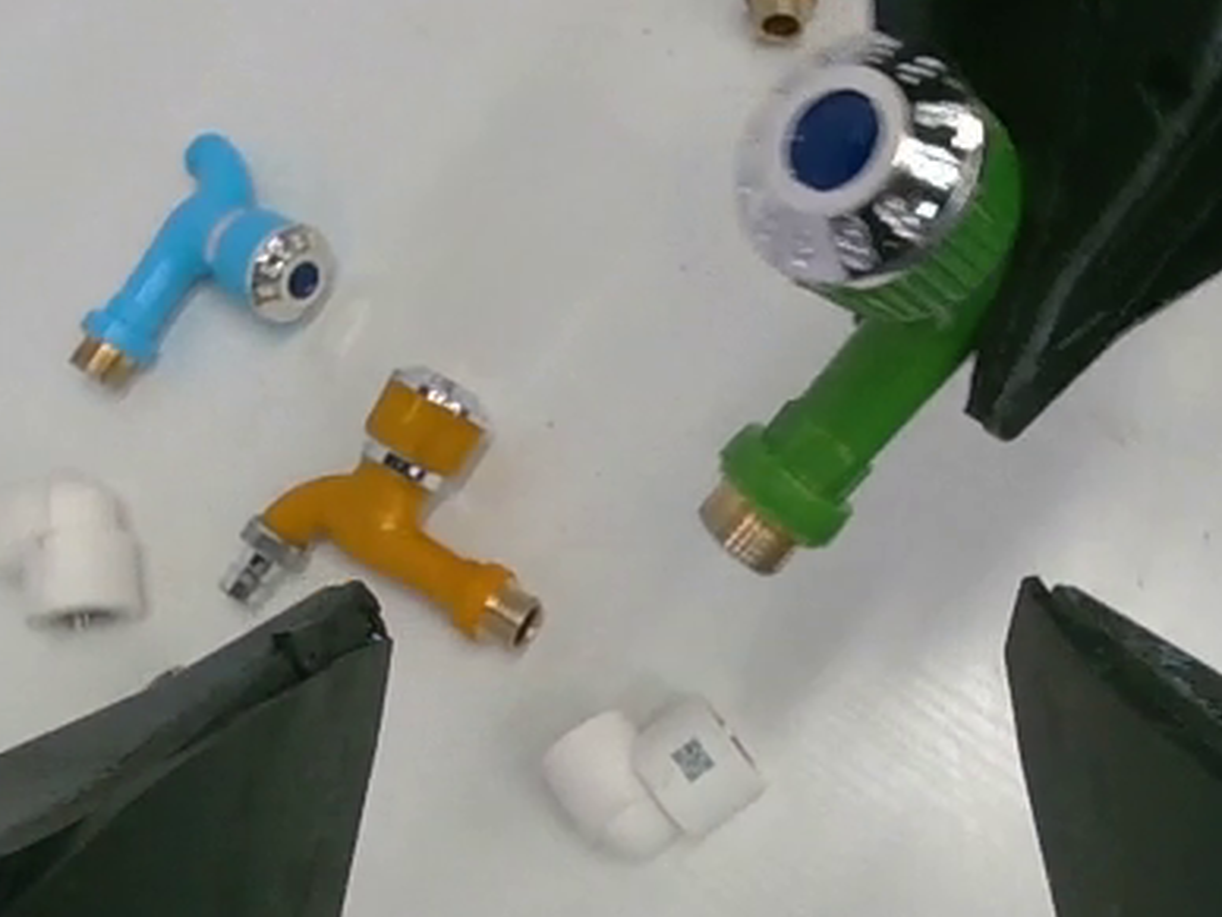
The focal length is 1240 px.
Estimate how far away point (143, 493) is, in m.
0.47
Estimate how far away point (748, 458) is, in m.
0.22
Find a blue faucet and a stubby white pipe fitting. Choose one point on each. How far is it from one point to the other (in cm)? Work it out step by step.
Blue faucet: at (269, 259), depth ≈ 44.8 cm
Stubby white pipe fitting: at (58, 537), depth ≈ 42.7 cm
Difference across the image ≈ 12.0 cm
Depth difference = 44.8 - 42.7 = 2.1 cm
Total distance = √(difference across the image² + depth difference²) = √(12.0² + 2.1²) = 12.2 cm
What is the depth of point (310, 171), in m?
0.50
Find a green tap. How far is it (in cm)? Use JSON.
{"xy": [877, 168], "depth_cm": 17.0}
